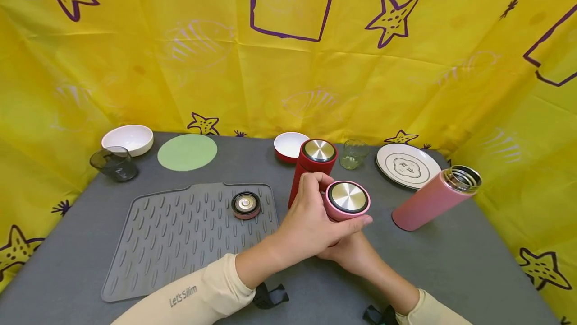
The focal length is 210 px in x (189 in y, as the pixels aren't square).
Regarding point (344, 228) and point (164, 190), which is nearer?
point (344, 228)

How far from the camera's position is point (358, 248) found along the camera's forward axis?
1.200 feet

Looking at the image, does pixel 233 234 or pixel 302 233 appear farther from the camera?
pixel 233 234

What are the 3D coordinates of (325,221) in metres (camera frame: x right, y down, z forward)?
(0.043, 0.087, 0.272)

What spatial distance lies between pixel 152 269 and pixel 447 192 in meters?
0.57

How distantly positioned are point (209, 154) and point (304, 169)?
0.36 m

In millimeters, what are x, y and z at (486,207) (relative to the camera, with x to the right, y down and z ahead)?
(551, 144, 593)

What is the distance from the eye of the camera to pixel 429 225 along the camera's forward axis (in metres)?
0.53

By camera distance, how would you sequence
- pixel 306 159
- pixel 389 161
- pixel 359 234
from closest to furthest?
pixel 306 159, pixel 359 234, pixel 389 161

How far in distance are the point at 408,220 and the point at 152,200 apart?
60.2 cm

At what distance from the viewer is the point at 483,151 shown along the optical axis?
570 millimetres

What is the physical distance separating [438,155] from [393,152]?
162 mm

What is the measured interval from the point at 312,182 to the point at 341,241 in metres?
0.17

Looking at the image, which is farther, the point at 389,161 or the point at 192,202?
the point at 389,161

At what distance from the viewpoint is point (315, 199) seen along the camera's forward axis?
28.3 cm

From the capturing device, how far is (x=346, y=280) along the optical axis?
1.394 ft

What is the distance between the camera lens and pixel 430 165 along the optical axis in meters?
0.66

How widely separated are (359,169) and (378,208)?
0.479ft

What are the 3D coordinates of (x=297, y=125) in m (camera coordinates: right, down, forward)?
(0.017, -0.121, 0.627)

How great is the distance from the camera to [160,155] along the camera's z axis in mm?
586

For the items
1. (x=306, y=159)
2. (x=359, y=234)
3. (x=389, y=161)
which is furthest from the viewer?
(x=389, y=161)

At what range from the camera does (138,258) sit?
15.76 inches

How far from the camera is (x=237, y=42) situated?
0.45 m
